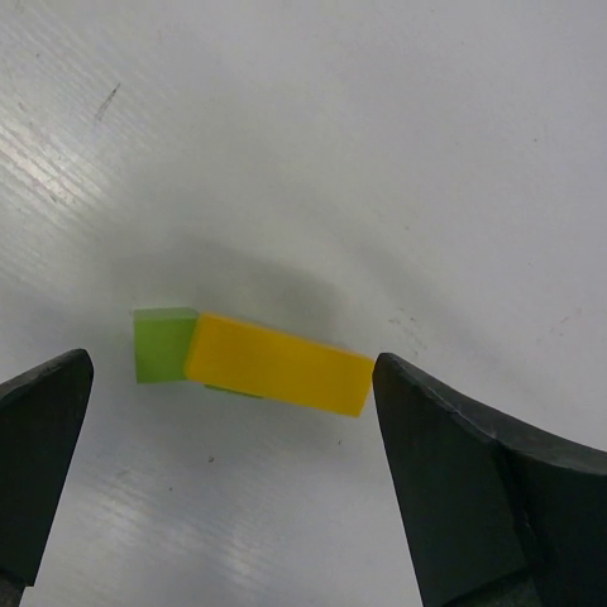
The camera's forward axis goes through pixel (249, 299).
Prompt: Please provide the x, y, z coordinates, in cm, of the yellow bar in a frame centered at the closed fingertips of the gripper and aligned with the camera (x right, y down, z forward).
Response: [0.3, 0.3, 4.0]

